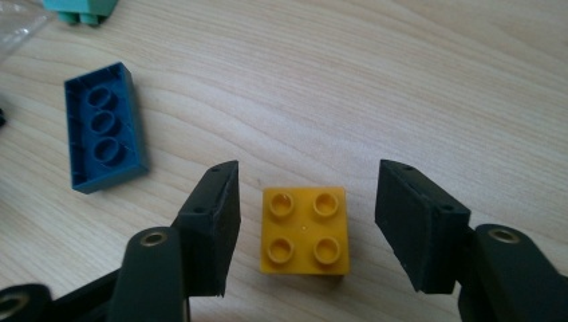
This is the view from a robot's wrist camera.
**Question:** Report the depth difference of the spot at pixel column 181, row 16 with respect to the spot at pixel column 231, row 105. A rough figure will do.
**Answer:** 1 inch.

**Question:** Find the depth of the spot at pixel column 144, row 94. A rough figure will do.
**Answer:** 6 inches.

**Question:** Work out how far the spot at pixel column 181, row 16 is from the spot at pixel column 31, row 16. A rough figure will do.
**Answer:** 4 inches.

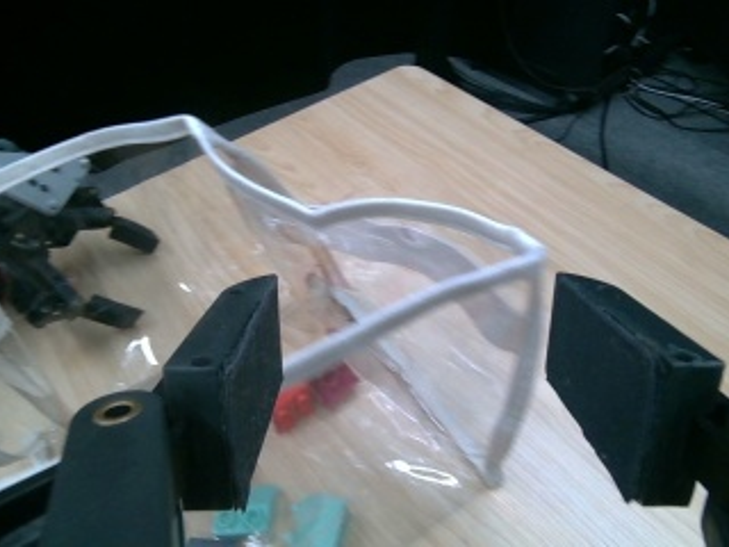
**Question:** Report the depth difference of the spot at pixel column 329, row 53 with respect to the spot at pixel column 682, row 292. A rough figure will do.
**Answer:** 45 inches.

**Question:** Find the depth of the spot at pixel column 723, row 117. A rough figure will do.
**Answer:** 64 inches.

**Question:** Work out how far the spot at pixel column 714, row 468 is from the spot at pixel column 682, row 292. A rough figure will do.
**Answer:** 16 inches.

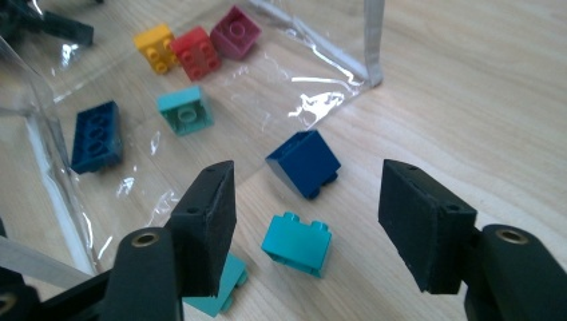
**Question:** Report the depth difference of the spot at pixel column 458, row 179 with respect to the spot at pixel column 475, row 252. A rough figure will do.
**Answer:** 4 inches.

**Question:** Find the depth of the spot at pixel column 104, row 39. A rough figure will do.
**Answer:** 12 inches.

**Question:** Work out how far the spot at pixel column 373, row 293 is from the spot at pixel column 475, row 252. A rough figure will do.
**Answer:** 4 inches.

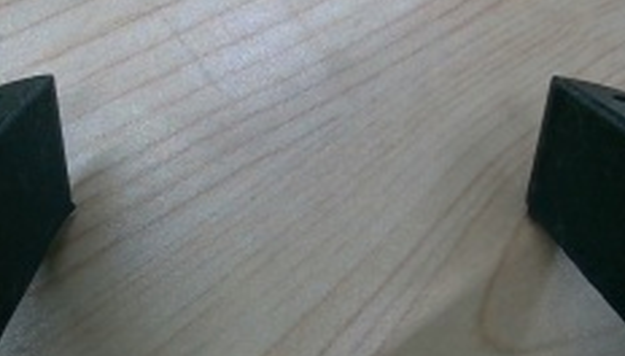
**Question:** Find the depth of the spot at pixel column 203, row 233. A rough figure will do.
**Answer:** 4 inches.

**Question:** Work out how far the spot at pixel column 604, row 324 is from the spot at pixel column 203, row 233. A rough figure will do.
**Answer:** 3 inches.

